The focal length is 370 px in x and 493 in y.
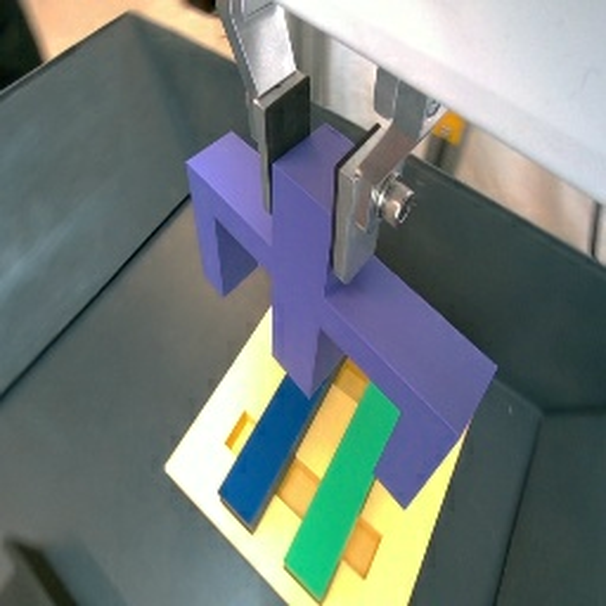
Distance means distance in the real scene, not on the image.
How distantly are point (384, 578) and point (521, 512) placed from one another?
0.168 meters

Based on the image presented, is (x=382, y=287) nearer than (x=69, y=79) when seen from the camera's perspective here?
Yes

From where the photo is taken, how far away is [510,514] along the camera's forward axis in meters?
0.383

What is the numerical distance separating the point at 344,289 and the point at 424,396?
4.3cm

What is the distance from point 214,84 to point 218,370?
29.1cm

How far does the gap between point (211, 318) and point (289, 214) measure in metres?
0.369

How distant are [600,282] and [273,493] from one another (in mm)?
332

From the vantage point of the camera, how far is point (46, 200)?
471mm

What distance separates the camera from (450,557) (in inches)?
14.43

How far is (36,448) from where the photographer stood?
41.4cm

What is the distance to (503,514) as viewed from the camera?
15.07 inches

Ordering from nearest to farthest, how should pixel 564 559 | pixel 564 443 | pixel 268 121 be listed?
pixel 268 121 → pixel 564 559 → pixel 564 443

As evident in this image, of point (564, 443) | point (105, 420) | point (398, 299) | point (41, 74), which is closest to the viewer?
point (398, 299)

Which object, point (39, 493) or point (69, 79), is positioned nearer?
point (39, 493)

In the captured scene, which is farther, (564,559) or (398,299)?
(564,559)

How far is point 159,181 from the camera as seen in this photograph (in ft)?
1.811

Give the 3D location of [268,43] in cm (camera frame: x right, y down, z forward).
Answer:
(-0.9, -6.3, 11.9)

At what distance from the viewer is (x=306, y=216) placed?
0.428 ft

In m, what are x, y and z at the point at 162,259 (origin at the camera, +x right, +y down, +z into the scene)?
(-0.193, -0.047, 0.530)

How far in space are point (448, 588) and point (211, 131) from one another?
52.2 centimetres

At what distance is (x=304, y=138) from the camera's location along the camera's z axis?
0.141 metres

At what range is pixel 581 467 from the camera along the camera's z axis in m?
0.362

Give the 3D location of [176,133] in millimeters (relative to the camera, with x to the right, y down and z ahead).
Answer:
(-185, -195, 566)
